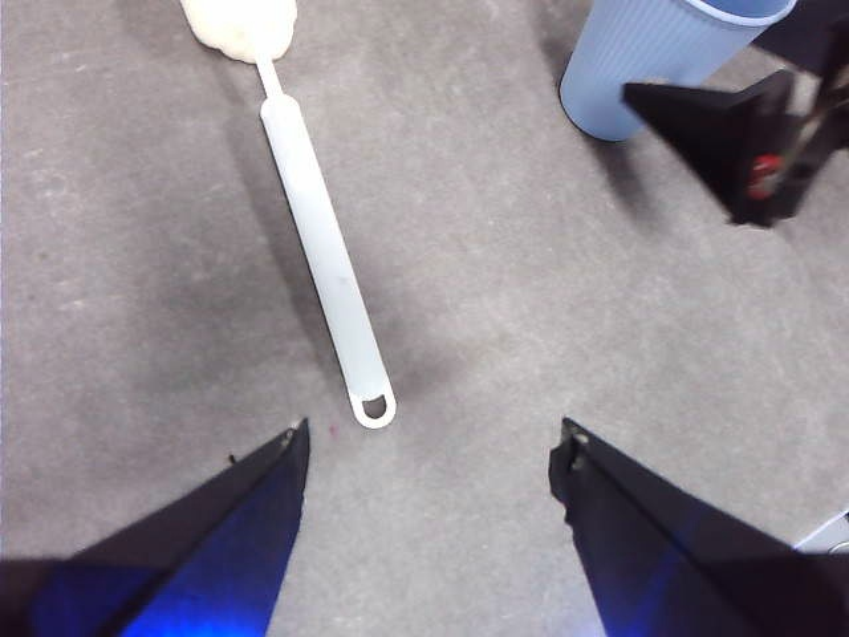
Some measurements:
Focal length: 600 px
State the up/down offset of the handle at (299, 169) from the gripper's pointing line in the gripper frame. You need 0.038 m up.
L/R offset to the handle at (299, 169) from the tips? Just about 0.065 m left.
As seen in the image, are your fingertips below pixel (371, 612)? No.
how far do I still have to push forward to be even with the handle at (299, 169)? About 0.182 m, forward only.
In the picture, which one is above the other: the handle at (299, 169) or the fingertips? The handle at (299, 169) appears above the fingertips in the picture.
